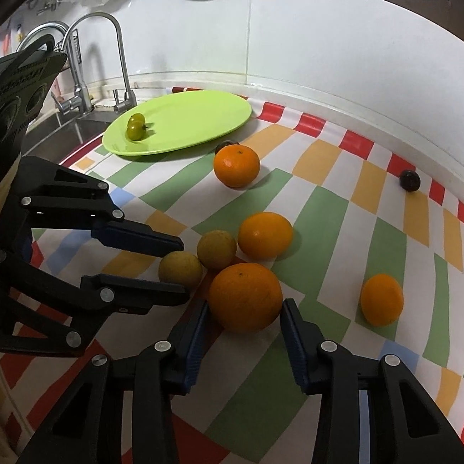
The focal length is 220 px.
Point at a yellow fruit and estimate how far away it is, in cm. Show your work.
Pixel: (217, 245)
Edge pixels: (211, 269), (221, 230)
Span in pixels = √((221 − 211)² + (269 − 230)²) = 40 px
Physical span ≈ 2.6 cm
Distance = focal length × physical span ÷ span in pixels = 220 × 2.6 ÷ 40 = 14.3 cm
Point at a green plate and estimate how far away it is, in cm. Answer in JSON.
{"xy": [183, 120], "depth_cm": 27.7}
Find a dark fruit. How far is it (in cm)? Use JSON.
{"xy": [409, 179], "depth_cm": 20.8}
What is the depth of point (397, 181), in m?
0.23
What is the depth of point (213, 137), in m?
0.22
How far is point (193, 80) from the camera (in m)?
0.33
